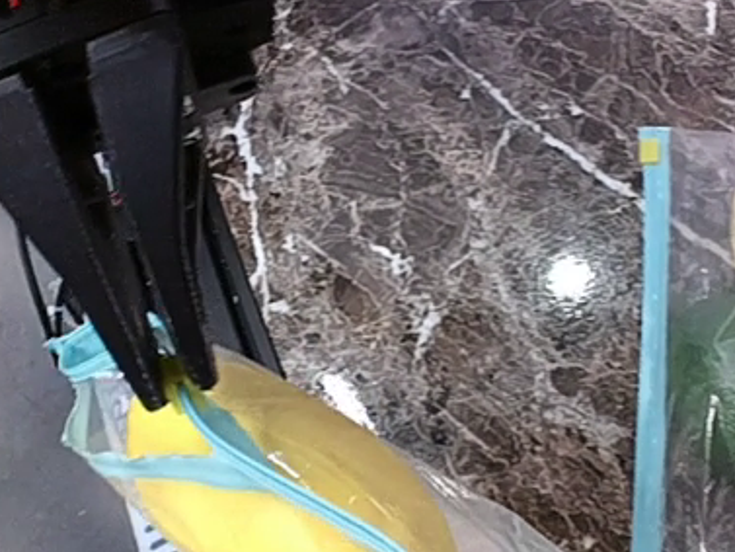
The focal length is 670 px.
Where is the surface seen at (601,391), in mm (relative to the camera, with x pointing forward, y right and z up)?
(294, 108, -54)

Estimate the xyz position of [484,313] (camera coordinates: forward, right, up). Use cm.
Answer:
(33.5, 5.9, -1.9)

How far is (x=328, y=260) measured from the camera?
38.7cm

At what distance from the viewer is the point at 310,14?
0.496 m

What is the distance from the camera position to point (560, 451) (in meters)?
0.290

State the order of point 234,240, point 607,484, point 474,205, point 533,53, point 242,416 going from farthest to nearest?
point 234,240, point 533,53, point 474,205, point 607,484, point 242,416

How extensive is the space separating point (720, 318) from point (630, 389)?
71mm

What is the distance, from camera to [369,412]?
337 millimetres

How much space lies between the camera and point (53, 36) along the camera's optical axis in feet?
0.388

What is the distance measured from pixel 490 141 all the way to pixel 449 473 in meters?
0.189

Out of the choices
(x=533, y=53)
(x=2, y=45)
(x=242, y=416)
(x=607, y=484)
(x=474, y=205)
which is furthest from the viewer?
(x=533, y=53)

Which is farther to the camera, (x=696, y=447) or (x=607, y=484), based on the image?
(x=607, y=484)

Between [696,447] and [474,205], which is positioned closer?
[696,447]

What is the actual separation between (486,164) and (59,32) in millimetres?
286

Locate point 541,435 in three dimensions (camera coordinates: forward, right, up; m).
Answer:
(0.297, 0.080, -0.075)

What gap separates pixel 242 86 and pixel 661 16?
1.011ft

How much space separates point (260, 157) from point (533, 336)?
22.8cm

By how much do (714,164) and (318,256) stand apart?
224mm

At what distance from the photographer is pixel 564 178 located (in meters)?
0.349

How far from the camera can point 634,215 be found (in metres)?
0.324

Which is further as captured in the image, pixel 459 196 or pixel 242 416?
pixel 459 196

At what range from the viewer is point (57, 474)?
401 mm

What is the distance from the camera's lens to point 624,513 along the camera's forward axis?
0.267m
